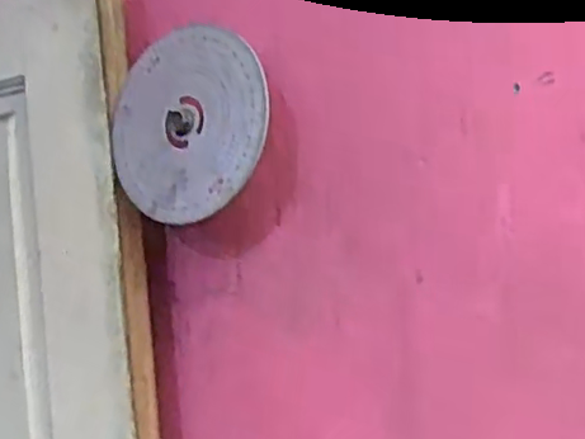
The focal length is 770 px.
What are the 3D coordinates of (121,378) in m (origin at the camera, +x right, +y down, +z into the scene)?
(-0.148, 0.138, 0.661)

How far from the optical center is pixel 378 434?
61.2 centimetres

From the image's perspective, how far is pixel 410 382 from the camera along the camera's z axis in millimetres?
598

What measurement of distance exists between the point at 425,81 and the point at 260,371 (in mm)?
290

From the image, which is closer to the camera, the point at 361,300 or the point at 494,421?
the point at 494,421

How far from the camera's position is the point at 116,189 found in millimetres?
667

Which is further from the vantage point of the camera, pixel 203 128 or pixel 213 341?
pixel 213 341

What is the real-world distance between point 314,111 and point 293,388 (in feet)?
0.780

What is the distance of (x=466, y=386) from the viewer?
569mm

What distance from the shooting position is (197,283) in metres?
0.721

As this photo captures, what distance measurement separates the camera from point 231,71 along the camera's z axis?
60.0cm

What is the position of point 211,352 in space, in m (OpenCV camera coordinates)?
(-0.076, 0.124, 0.718)

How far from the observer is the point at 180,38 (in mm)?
631

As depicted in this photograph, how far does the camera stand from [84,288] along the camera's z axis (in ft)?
2.277

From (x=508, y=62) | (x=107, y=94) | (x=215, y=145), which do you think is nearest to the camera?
(x=508, y=62)

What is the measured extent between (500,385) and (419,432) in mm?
78

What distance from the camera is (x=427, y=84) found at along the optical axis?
582 millimetres

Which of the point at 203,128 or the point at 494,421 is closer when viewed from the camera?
the point at 494,421

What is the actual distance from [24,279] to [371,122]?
356 mm

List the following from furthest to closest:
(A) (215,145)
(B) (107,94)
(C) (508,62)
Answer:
1. (B) (107,94)
2. (A) (215,145)
3. (C) (508,62)

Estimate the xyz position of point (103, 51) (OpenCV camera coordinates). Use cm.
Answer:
(-16.5, -14.7, 66.8)

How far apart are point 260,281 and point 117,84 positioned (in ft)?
0.701

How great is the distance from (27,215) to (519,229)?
0.444 metres
